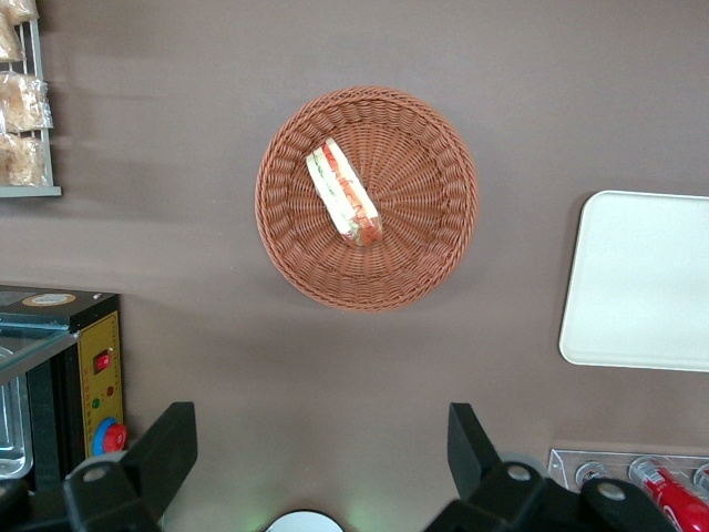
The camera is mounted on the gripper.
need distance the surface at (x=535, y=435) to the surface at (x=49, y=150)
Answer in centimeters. About 84.3 cm.
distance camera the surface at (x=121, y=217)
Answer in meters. About 0.627 m.
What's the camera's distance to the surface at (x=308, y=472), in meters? About 0.714 m.
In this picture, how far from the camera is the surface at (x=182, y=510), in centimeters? About 73.1 cm.
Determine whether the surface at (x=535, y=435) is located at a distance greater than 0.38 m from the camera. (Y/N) Y.
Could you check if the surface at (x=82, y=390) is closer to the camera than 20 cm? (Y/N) N.
